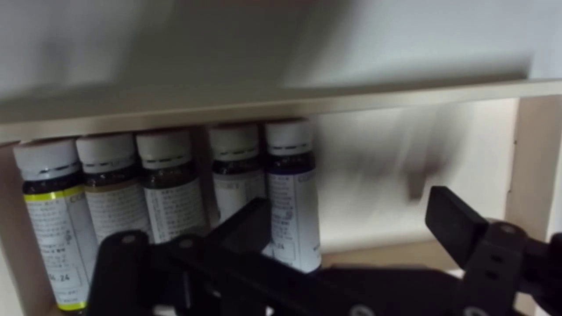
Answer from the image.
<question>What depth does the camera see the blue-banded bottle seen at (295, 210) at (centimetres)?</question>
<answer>Its depth is about 14.5 cm.</answer>
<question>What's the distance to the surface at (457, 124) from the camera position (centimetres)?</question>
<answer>16.6 cm.</answer>
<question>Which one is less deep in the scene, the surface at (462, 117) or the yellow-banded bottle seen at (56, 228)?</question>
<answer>Closer: the yellow-banded bottle seen at (56, 228)</answer>
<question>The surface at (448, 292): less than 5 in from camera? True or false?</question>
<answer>true</answer>
